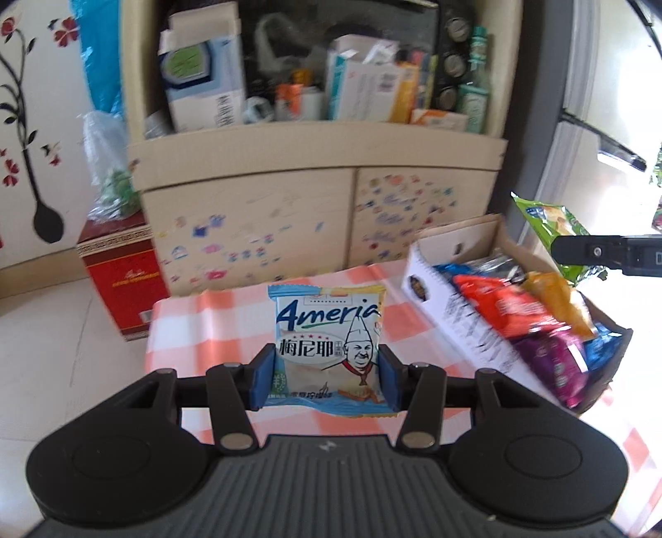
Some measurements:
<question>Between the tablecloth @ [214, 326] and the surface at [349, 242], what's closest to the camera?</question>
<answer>The tablecloth @ [214, 326].</answer>
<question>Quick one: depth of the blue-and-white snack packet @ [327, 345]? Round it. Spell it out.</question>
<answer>Fourteen centimetres.</answer>
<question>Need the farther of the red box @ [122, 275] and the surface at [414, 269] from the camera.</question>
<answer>The red box @ [122, 275].</answer>
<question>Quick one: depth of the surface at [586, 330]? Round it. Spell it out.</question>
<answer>Twenty-five centimetres.</answer>
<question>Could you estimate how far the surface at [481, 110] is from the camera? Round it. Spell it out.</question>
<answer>Forty centimetres.</answer>
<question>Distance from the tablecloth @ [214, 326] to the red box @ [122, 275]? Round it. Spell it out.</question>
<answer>Thirty-four centimetres.</answer>
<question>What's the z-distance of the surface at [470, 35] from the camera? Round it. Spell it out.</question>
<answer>Thirty-four centimetres.</answer>
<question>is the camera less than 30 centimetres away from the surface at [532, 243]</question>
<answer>No.</answer>
